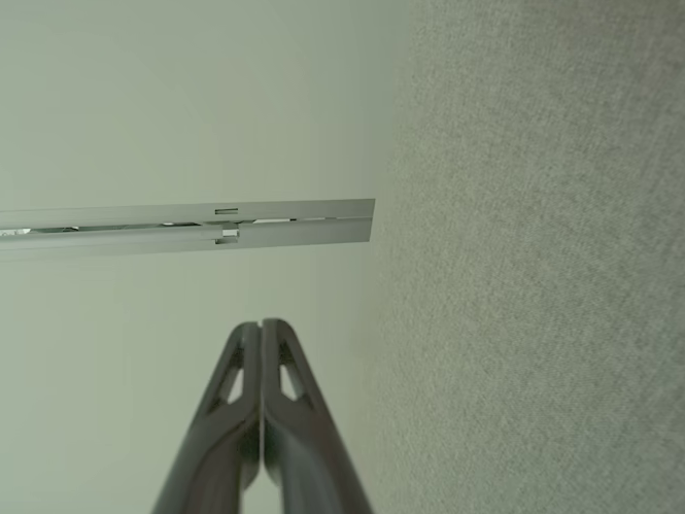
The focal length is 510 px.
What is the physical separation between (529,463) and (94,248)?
2.325 ft

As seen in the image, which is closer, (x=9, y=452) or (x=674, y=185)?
(x=674, y=185)

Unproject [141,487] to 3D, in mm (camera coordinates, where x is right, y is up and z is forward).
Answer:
(-426, -500, 1007)

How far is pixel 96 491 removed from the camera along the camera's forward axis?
986 mm

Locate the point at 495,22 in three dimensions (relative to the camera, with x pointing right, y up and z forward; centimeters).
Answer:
(6.5, 10.1, 24.3)

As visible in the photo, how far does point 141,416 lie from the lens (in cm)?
91.9

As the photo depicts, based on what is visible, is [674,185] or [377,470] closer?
[674,185]

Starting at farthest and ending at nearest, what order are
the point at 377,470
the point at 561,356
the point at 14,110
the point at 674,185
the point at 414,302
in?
the point at 14,110
the point at 377,470
the point at 414,302
the point at 561,356
the point at 674,185

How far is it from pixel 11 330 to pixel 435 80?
795 millimetres

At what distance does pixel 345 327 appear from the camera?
2.988 feet

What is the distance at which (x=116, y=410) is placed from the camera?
89.9 centimetres

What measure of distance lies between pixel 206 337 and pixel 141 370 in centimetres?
14.1

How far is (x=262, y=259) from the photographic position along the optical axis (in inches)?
32.39

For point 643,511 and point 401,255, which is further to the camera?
point 401,255

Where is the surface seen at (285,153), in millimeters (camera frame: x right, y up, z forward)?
(-82, 149, 753)

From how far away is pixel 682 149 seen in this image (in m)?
0.156

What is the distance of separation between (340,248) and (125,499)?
0.737 m

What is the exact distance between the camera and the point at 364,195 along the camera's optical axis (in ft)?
2.654

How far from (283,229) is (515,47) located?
604mm

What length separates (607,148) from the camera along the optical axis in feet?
0.596

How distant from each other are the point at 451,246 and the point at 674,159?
0.130 metres

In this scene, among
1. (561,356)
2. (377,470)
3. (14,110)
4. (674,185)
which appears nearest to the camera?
(674,185)

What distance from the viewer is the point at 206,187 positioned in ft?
2.453
